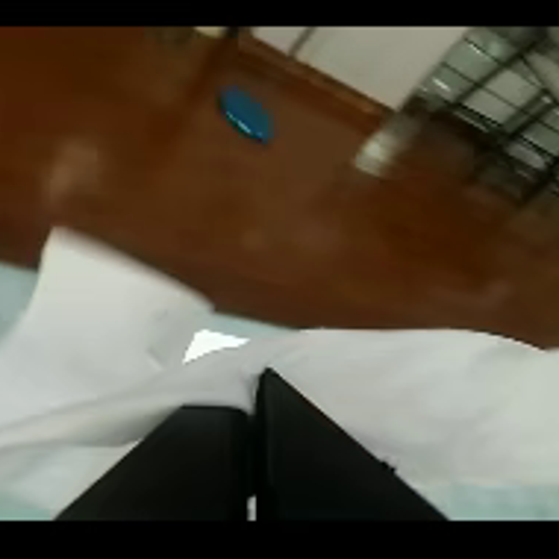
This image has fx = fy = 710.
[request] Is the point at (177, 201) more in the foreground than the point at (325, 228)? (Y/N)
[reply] Y
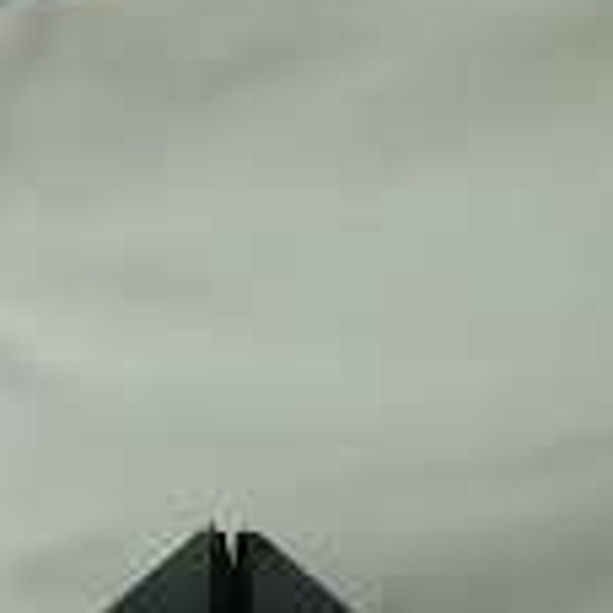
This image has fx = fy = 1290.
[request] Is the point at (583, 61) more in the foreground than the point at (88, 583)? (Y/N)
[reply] N
